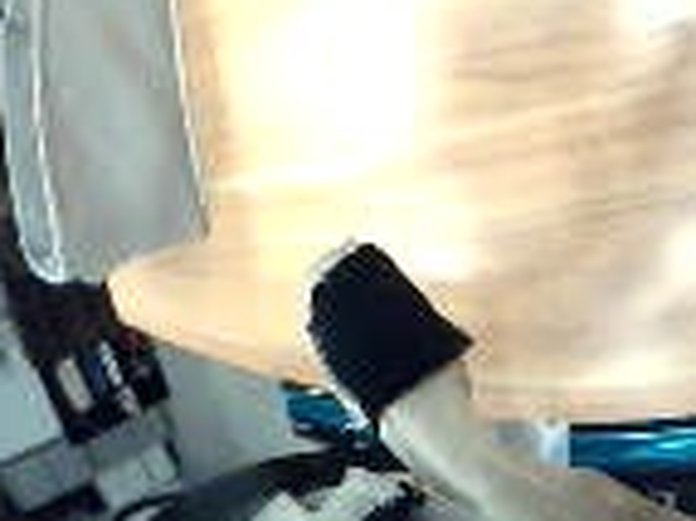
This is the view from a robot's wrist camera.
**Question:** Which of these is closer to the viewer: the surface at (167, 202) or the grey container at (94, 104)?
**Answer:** grey container at (94, 104)

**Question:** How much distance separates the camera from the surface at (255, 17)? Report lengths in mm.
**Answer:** 263

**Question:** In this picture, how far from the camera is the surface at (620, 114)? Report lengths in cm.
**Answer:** 16.1

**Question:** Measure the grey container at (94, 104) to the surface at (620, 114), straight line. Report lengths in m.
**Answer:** 0.394

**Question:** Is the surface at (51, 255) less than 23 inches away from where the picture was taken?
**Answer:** Yes

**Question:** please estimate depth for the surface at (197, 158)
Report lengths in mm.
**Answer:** 358

